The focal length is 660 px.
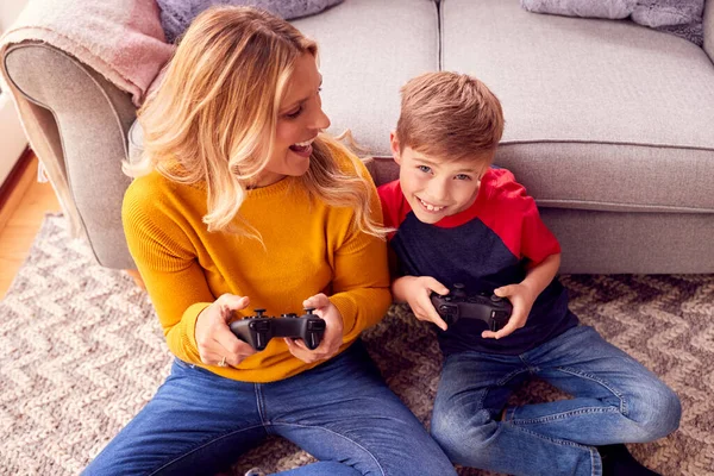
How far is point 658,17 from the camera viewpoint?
1356 millimetres

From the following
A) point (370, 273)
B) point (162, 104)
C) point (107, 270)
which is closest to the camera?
point (162, 104)

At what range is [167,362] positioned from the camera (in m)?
1.30

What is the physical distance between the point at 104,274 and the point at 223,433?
63cm

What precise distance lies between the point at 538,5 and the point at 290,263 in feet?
2.75

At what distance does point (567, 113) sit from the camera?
114 cm

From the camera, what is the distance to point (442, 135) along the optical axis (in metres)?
0.91

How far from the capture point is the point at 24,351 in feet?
4.38

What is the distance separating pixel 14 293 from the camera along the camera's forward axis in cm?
146

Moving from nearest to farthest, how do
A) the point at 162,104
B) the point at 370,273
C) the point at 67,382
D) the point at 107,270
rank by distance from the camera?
the point at 162,104 → the point at 370,273 → the point at 67,382 → the point at 107,270

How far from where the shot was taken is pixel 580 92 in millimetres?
1189

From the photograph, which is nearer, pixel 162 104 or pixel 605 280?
pixel 162 104

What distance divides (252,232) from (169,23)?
608mm

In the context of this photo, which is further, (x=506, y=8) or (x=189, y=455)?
(x=506, y=8)

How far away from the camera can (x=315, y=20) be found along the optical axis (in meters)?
1.44

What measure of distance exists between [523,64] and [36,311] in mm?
1125

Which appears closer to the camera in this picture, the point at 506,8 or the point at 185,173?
the point at 185,173

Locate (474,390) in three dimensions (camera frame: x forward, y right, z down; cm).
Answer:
(111, 20, 26)

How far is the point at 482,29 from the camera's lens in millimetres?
1399

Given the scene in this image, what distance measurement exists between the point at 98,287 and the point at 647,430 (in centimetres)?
113

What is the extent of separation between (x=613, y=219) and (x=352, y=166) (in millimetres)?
542

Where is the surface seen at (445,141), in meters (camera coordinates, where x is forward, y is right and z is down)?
(0.91, 0.12, -0.13)

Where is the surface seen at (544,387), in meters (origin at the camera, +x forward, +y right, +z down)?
(1.22, 0.35, 0.28)
